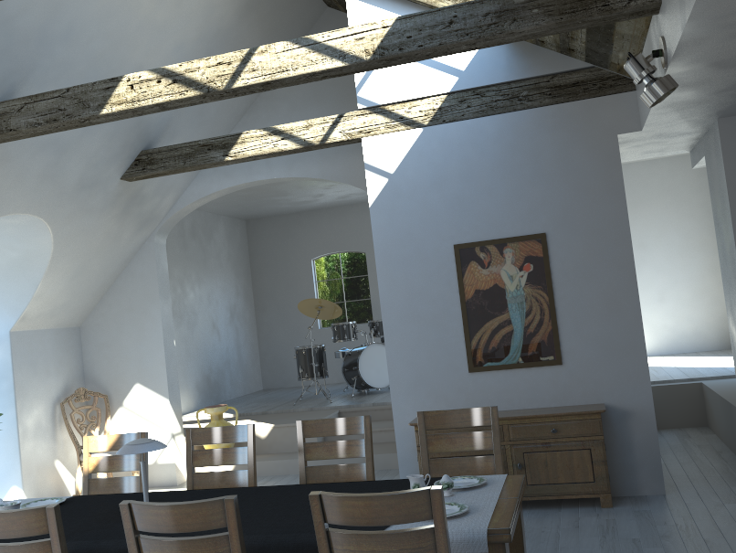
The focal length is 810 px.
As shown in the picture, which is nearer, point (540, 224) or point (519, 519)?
point (519, 519)

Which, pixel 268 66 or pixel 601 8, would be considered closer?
pixel 601 8

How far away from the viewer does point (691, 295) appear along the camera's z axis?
12251 millimetres

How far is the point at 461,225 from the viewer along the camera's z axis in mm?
6654

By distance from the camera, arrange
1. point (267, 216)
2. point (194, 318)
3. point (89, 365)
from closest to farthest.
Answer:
point (89, 365)
point (194, 318)
point (267, 216)

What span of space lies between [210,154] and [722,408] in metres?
5.30

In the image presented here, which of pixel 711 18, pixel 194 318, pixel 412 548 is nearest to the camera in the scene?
pixel 412 548

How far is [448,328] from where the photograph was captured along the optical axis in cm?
667

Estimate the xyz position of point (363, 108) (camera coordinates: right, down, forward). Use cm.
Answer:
(-4, -143, 690)

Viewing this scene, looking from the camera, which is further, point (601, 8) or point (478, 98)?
point (478, 98)

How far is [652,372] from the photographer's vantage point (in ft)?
33.0

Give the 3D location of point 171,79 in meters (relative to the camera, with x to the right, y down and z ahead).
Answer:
(-1.27, -1.27, 5.15)

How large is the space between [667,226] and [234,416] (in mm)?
7006

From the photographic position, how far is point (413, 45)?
4767mm

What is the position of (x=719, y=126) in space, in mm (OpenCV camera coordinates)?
(2641, -1129, 6190)

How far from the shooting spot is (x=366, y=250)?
13493 millimetres

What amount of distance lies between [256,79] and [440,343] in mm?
2758

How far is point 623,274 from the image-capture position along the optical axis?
6.34m

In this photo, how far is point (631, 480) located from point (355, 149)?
4.03m

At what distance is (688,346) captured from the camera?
12.3m

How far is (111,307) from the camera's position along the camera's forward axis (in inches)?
349

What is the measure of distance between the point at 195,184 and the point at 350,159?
5.69 ft

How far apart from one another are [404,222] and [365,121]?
939 mm
